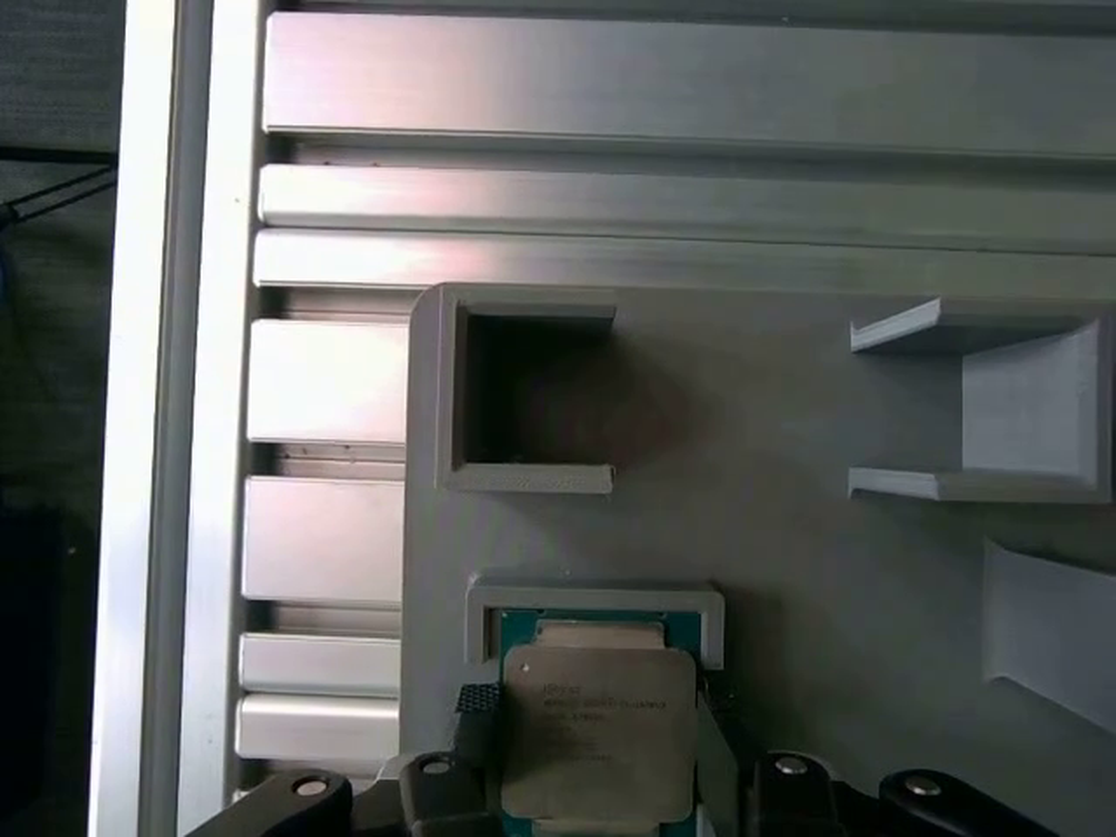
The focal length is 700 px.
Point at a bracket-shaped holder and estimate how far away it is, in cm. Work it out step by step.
Pixel: (1036, 361)
Opposite edges: (980, 502), (983, 303)
Apparent size = sqrt((983 - 980)^2 + (502 - 303)^2) = 199 px
Actual size ≈ 3.7 cm
Depth = focal length * actual size / apparent size = 700 * 3.7 / 199 = 13.0 cm
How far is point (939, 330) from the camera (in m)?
0.137
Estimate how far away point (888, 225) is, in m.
0.175
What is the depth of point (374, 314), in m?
0.178
